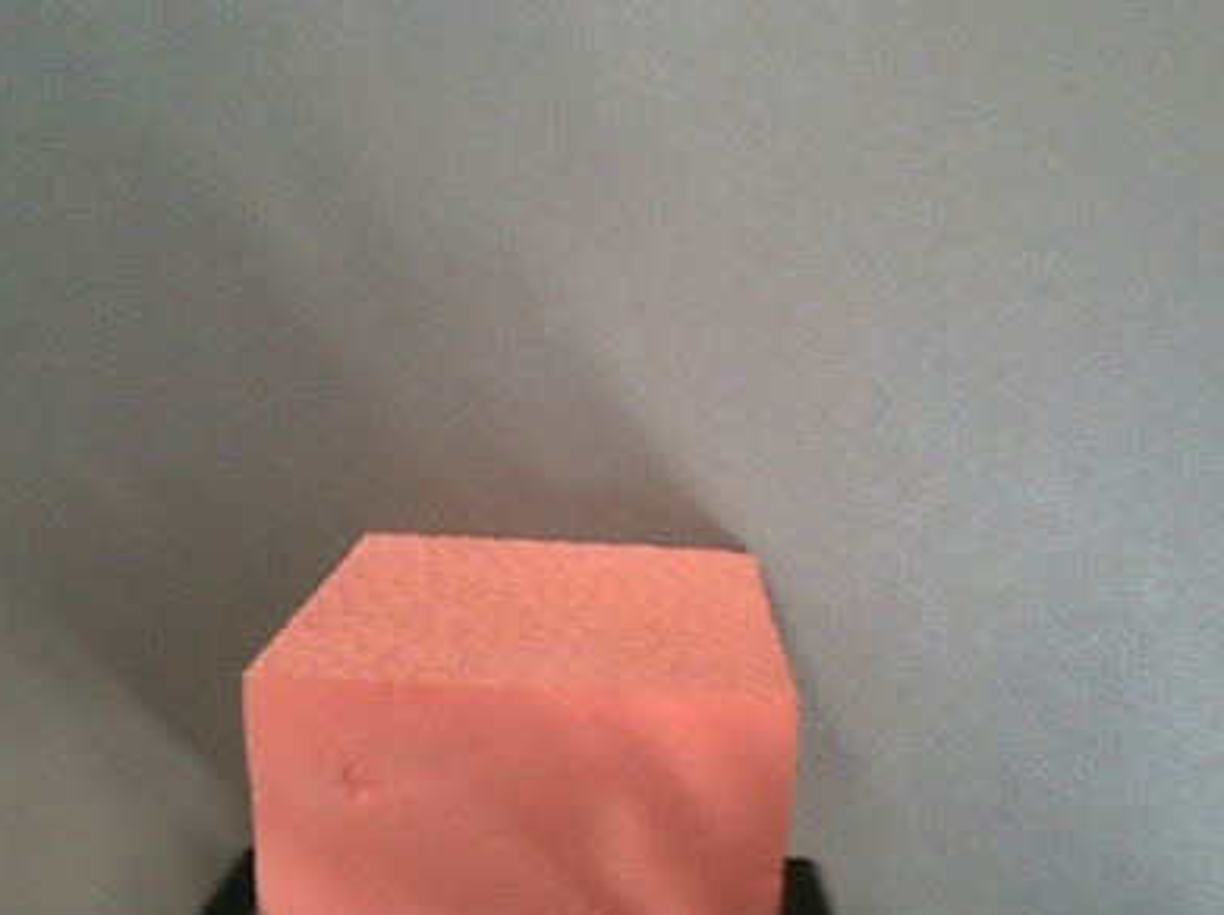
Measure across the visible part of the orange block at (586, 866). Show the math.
Real size: about 5.5 cm
Endpoints: (260, 850), (778, 876)
Apparent size = sqrt((778 - 260)^2 + (876 - 850)^2) = 519 px
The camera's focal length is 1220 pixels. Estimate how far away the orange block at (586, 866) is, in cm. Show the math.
Depth = focal length * real size / apparent size = 1220 * 5.5 / 519 = 12.9 cm
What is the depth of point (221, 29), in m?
0.17
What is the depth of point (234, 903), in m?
0.14
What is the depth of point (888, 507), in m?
0.18
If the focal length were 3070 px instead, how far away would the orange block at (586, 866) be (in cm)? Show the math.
Depth = focal length * real size / apparent size = 3070 * 5.5 / 519 = 32.5 cm
